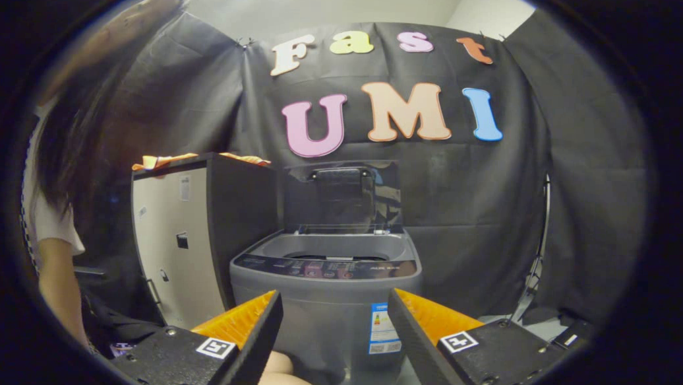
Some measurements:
> i need the depth for the tall cabinet located at column 180, row 244
15.3 inches.
> Estimate the distance between the camera and the spot at column 205, row 74.
Roughly 31.1 inches from the viewpoint.
> Find the depth of the washing machine located at column 324, row 309.
Estimated at 13.2 inches.
